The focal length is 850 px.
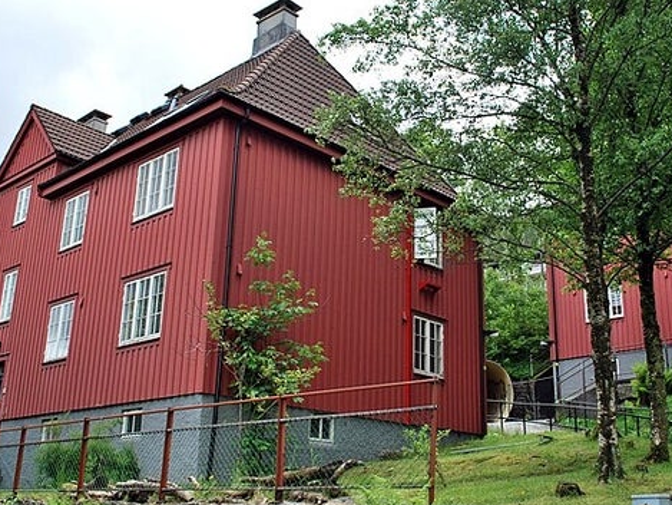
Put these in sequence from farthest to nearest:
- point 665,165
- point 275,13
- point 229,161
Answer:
point 275,13, point 229,161, point 665,165

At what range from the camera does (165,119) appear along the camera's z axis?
1728 centimetres

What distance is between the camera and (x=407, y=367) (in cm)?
1824

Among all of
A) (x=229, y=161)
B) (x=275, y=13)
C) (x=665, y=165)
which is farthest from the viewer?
(x=275, y=13)

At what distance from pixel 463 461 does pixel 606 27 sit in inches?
280

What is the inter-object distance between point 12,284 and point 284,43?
30.7ft

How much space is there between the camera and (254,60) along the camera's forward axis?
20.1 m

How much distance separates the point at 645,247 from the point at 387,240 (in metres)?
4.23

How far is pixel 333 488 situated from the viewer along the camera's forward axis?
8.83 metres

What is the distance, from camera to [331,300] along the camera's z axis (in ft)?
56.2

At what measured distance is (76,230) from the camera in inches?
783

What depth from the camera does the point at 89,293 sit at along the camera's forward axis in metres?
18.5

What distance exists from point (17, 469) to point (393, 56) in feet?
27.6

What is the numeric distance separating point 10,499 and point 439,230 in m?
7.72

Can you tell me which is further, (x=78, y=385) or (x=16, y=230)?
(x=16, y=230)

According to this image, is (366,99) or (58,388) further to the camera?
(58,388)

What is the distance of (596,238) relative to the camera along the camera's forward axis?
463 inches

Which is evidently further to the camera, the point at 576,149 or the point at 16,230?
the point at 16,230

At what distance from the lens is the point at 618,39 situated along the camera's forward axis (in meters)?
11.6

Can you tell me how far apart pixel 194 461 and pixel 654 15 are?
984 cm

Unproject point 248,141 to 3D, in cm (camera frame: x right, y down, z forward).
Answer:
(-167, -213, 1644)

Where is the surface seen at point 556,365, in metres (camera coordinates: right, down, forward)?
(7.64, 3.90, 29.26)

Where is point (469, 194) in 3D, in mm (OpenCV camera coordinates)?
(2114, -920, 13418)
